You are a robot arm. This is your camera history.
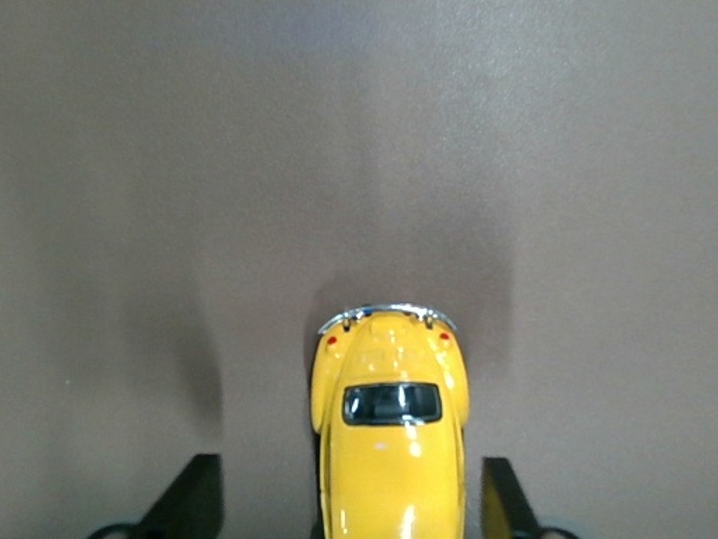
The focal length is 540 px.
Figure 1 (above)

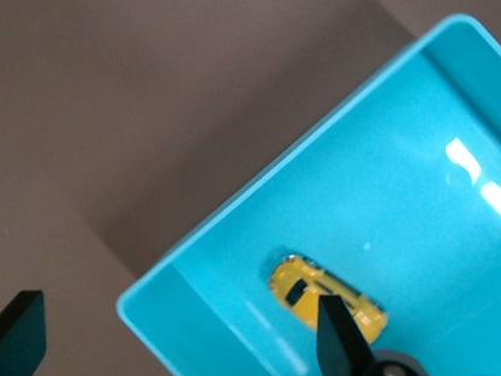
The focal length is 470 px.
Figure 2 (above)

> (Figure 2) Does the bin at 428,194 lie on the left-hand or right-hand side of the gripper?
Right
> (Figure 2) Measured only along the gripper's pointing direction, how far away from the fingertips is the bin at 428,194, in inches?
9.1 inches
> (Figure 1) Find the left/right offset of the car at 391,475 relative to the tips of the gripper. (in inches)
0.4 inches to the right
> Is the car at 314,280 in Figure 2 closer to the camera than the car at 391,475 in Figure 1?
No
